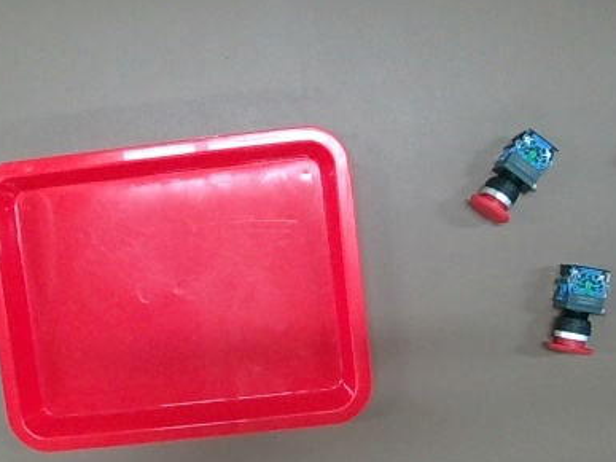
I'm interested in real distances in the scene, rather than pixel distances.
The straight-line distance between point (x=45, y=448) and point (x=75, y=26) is 0.39 meters.
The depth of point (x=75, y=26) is 0.56 meters.
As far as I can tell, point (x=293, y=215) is 0.57 meters from the camera.
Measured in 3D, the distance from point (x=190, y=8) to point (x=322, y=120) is 0.16 meters.
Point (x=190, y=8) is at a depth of 0.56 meters.
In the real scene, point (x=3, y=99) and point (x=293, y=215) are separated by 0.29 meters, point to point.
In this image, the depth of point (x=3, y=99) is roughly 0.55 meters.
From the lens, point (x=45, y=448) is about 0.53 meters away.
